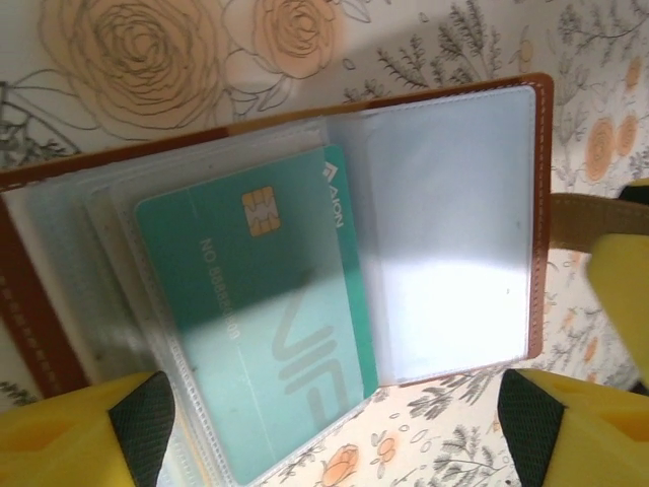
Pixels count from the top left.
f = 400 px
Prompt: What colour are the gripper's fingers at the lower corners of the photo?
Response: Yellow and black

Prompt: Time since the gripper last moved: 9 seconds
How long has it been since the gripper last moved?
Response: It has been 9 seconds since the gripper last moved.

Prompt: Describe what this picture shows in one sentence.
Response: An open brown-edged holder with clear plastic sleeves, one of them containing a card, lies on a flower-patterned surface between the fingers of a gripper.

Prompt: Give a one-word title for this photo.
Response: Cardholder

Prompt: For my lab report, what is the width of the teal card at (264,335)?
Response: 53 millimeters

